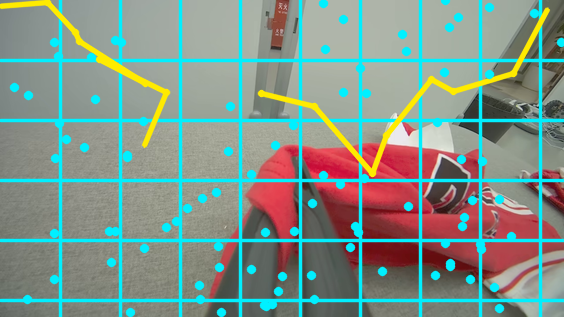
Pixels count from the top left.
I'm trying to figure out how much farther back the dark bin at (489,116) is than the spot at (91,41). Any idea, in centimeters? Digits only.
59.5

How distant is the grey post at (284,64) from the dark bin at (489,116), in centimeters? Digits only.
110.8

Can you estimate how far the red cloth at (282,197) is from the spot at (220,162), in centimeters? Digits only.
18.4

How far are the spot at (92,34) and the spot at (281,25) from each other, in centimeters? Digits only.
41.3

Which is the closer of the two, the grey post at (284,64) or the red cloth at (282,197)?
red cloth

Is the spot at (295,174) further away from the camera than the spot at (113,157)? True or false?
false

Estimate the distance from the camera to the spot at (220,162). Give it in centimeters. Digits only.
24.4

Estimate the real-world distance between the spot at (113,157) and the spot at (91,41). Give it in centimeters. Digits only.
38.4

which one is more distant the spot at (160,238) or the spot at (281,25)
spot at (281,25)

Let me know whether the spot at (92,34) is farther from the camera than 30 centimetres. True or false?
true

